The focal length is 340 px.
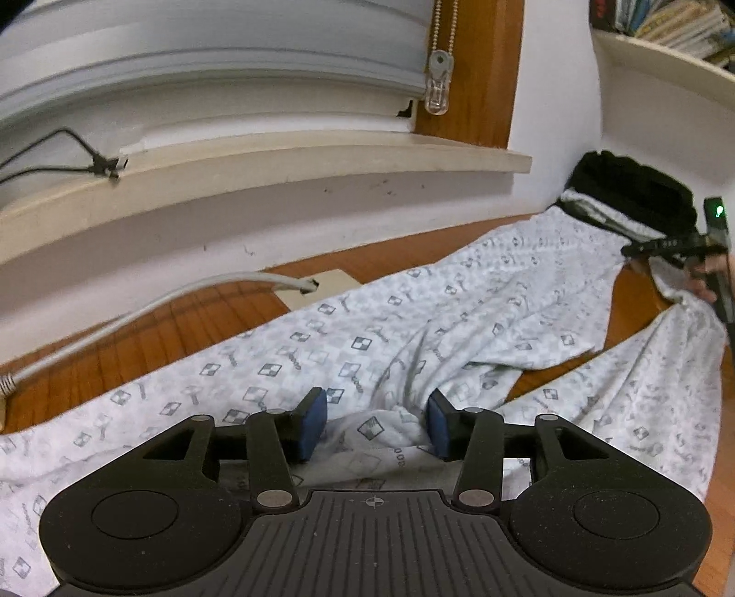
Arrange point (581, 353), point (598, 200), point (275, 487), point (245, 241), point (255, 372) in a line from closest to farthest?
point (275, 487) < point (255, 372) < point (581, 353) < point (245, 241) < point (598, 200)

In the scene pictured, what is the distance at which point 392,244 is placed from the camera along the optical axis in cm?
36.2

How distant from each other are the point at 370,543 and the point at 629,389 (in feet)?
0.702

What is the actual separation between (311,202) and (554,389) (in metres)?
0.244

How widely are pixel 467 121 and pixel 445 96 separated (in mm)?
43

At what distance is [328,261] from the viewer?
31.3cm

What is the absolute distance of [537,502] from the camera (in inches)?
2.14

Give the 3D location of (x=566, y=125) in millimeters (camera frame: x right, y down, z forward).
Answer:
(380, -375, 531)

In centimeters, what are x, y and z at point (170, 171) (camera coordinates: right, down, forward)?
(-12.3, -8.4, 16.4)

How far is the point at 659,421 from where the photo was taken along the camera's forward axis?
0.506 ft

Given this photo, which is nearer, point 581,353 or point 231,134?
point 581,353

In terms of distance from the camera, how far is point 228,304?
0.788 feet

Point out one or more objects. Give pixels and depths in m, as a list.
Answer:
- patterned white pyjama trousers (414, 322): 0.220 m

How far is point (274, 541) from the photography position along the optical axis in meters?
0.046

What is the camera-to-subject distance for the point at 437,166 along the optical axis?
31.3 centimetres

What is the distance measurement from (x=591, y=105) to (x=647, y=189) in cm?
26.2

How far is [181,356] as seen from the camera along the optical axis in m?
0.188
